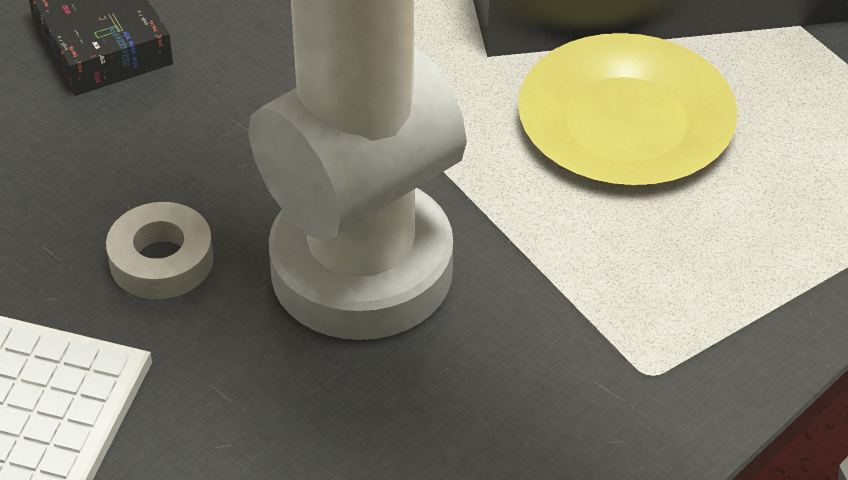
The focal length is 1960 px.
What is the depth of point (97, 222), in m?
1.261
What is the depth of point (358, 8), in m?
1.027
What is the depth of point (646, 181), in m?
1.261
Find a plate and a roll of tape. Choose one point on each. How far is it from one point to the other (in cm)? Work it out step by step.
Plate: pixel (627, 109), depth ≈ 132.2 cm
Roll of tape: pixel (162, 270), depth ≈ 120.8 cm
Offset across the image ≈ 31.7 cm
Depth offset = 132.2 - 120.8 = 11.4 cm
Total distance = sqrt(offset across the image^2 + depth offset^2) = sqrt(31.7^2 + 11.4^2) = 33.7 cm
